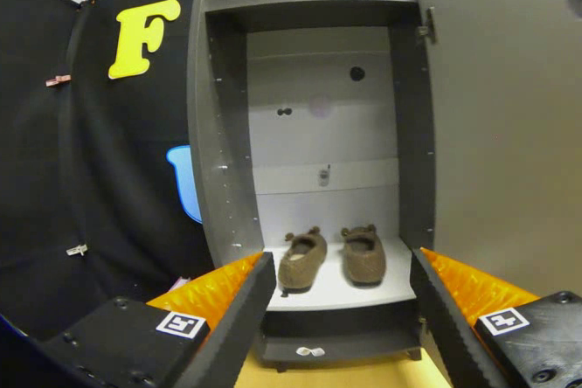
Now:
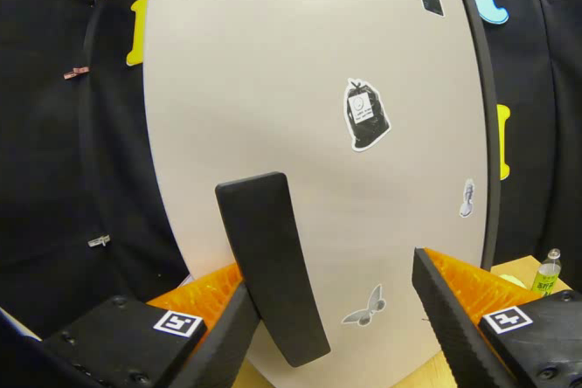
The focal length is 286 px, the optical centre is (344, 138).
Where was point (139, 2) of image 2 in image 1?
[127, 12]
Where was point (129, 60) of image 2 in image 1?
[112, 73]
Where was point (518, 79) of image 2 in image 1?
hidden
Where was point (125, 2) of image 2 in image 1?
[111, 10]
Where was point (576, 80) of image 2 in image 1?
hidden
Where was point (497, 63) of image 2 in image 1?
hidden
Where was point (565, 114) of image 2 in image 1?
hidden
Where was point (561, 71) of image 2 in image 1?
hidden
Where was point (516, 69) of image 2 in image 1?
hidden
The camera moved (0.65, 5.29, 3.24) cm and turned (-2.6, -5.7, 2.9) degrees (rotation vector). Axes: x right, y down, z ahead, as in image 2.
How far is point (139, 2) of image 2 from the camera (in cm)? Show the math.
In image 1: (127, 12)
Lens distortion: too large to triangulate
Depth ≈ 76.5 cm
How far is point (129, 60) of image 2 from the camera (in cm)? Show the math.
In image 1: (112, 73)
Lens distortion: too large to triangulate
Depth ≈ 77.2 cm
